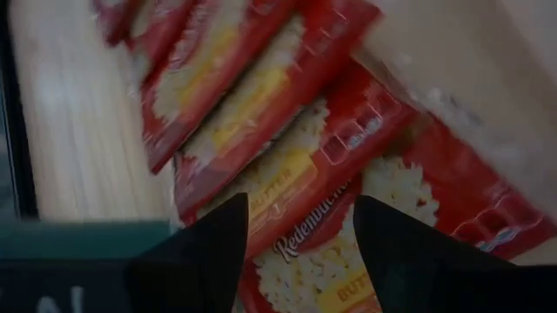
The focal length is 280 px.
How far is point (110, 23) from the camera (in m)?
0.261
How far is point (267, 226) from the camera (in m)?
0.161
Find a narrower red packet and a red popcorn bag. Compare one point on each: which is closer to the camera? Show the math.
Narrower red packet: pixel (298, 185), depth ≈ 15.1 cm
Red popcorn bag: pixel (161, 21), depth ≈ 22.8 cm
Depths: 15.1 < 22.8
Closer to the camera: narrower red packet
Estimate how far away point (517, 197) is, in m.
0.120
